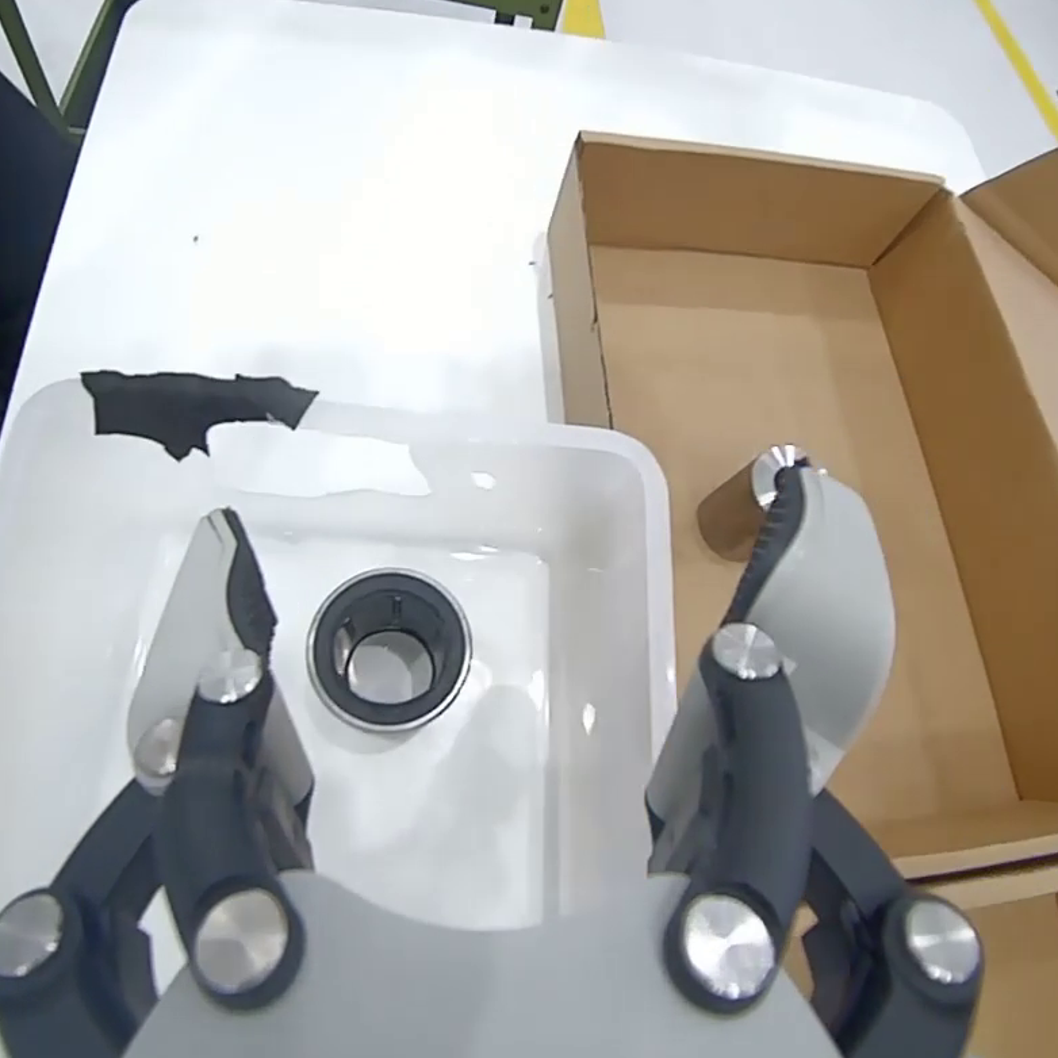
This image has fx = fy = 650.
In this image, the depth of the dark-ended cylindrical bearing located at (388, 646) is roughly 26.9 cm.
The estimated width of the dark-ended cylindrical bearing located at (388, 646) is 5.0 cm.
